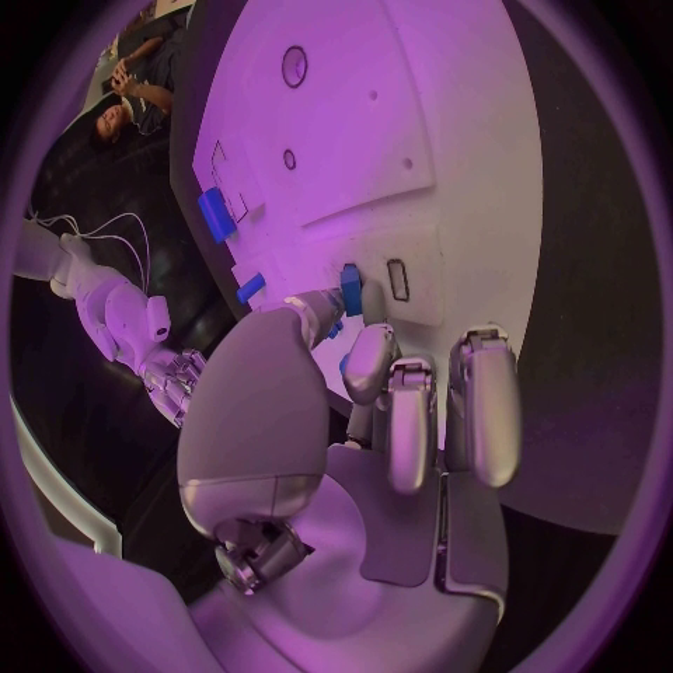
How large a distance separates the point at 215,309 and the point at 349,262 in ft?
4.114

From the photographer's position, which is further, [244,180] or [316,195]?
[244,180]

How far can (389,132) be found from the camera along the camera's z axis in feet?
0.224

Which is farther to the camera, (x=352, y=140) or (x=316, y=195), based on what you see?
(x=316, y=195)

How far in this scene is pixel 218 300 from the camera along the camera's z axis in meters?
1.075

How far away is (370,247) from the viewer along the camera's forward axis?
0.114 meters

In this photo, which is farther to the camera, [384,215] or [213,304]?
[213,304]

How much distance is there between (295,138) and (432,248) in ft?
0.341

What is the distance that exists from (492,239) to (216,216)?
0.289 metres

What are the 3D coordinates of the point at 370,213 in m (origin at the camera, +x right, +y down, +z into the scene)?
(0.019, -0.061, 0.108)

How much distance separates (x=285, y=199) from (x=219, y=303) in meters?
1.200

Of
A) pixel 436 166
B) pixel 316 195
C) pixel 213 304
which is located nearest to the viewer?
pixel 436 166

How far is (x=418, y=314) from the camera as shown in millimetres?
119

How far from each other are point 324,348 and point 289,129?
20.8 centimetres

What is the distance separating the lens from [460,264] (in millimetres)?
89

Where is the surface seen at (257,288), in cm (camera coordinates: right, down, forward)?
(-10.8, -5.1, 23.2)

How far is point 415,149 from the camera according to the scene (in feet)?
0.218

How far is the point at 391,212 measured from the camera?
9.9 centimetres

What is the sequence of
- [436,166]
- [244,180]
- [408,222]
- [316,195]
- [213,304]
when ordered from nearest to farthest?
[436,166]
[408,222]
[316,195]
[244,180]
[213,304]

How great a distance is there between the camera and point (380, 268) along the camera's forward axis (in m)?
0.118

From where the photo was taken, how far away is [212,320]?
1.085m

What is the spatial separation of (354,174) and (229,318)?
1.308 m

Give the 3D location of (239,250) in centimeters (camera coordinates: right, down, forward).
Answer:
(-16.2, -11.1, 27.0)
